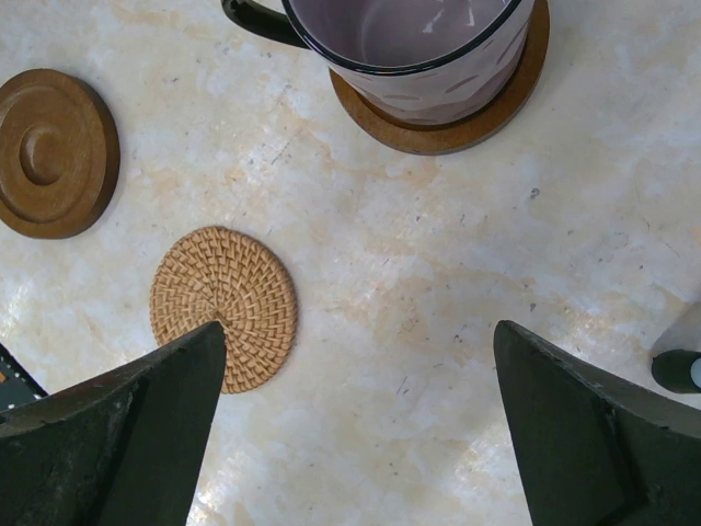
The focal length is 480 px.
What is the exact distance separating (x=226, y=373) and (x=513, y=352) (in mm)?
200

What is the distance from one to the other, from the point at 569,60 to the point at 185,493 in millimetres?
237

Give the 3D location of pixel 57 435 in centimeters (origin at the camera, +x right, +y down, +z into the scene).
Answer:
(-4.2, 2.5, 6.9)

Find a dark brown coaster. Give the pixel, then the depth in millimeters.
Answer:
[48, 155], 318 millimeters

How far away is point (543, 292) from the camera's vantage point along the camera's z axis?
23.2 centimetres

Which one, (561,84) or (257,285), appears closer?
(561,84)

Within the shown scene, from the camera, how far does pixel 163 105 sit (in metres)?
0.295

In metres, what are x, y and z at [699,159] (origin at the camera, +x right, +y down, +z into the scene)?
(0.159, -0.047, 0.207)

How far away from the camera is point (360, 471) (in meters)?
0.268

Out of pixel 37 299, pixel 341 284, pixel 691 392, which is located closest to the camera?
pixel 691 392

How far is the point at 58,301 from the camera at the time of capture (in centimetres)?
33.1

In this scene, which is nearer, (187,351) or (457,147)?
(187,351)

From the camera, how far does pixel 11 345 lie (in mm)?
347

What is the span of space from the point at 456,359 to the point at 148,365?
0.580 ft

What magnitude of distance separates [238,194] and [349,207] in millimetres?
70

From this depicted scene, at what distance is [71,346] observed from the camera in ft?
1.080

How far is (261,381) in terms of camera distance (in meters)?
0.279

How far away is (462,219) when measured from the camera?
24.2 centimetres

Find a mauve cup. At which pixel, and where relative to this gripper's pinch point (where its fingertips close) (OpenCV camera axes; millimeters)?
(411, 44), offset (28, -131, 87)
